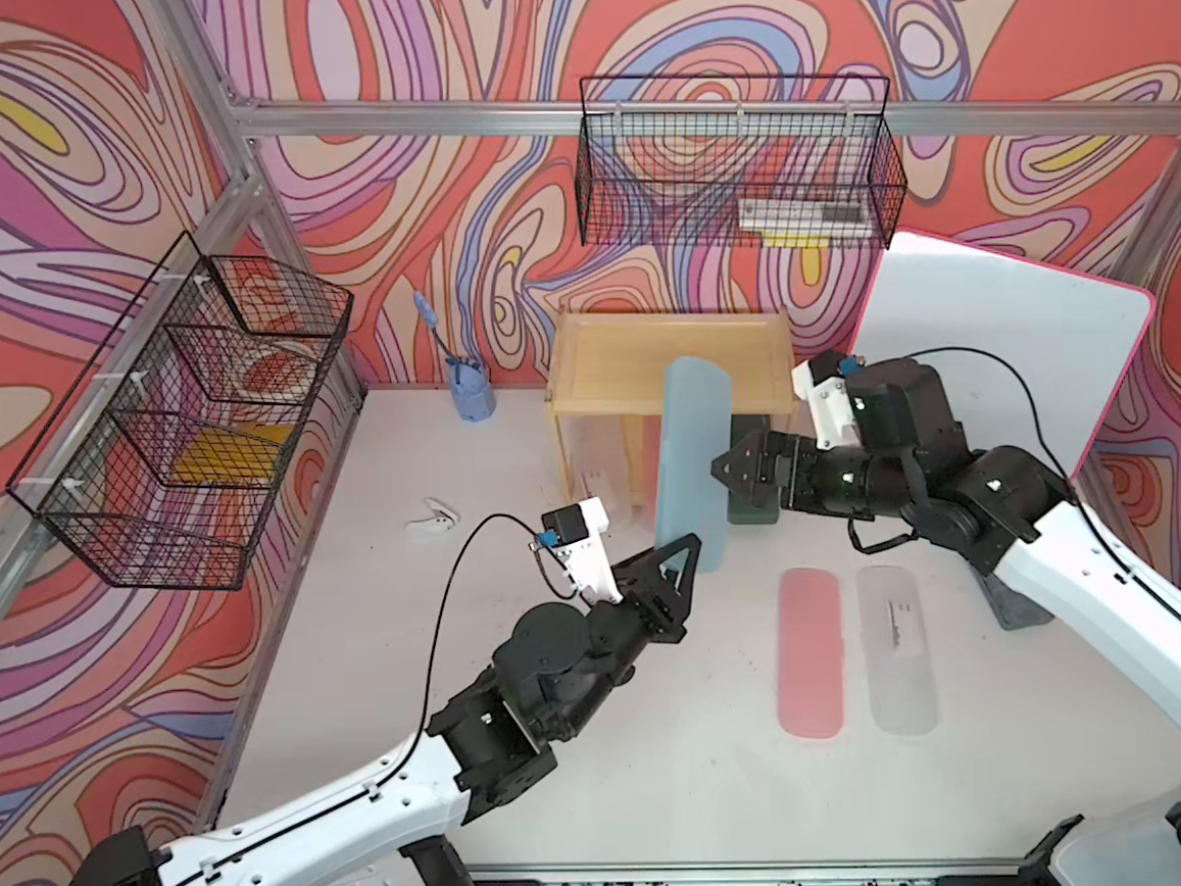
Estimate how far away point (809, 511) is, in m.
0.65
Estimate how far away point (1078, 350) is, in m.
0.96
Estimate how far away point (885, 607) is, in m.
0.96
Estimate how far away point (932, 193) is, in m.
1.02
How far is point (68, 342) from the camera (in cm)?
68.6
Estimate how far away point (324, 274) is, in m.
1.09
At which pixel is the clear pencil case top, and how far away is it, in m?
(899, 667), 0.924 m
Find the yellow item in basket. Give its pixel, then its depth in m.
(236, 457), 0.732 m
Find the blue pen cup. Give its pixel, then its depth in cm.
(473, 383), 113.0 cm
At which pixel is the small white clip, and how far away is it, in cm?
(436, 527), 104.1 cm
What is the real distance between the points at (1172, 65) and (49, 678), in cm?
135.1
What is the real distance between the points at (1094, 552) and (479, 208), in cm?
86.9
